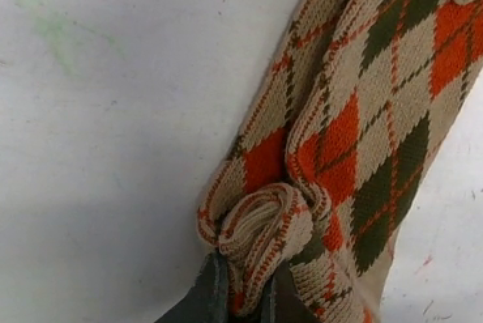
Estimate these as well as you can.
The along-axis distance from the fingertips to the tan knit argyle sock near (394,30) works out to 6.7 cm.
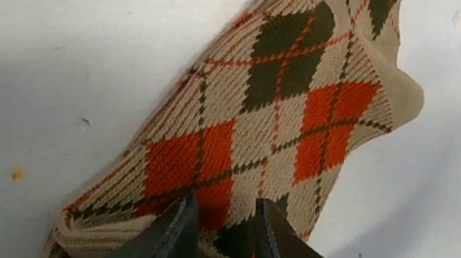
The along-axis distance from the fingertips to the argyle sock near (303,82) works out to 5.4 cm.
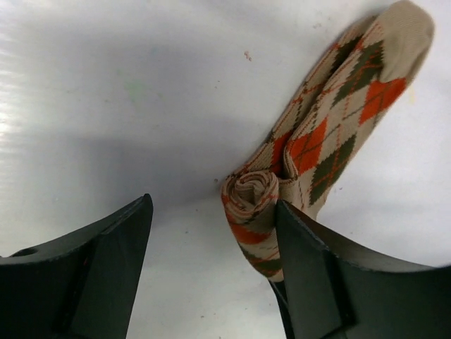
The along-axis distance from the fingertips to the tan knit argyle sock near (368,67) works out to 8.2 cm.
